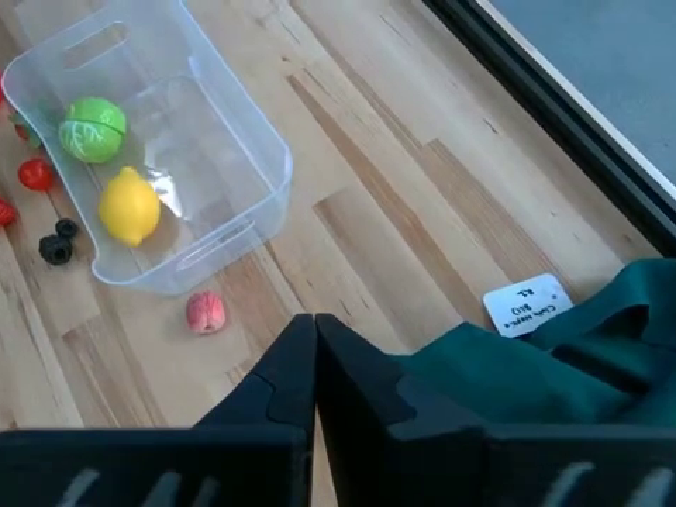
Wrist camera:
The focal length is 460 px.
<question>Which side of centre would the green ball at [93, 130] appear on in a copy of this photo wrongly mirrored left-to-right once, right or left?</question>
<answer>right</answer>
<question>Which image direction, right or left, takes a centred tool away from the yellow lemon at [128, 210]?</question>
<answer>right</answer>
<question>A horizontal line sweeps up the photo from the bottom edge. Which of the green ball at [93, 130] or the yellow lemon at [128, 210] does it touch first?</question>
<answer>the yellow lemon</answer>
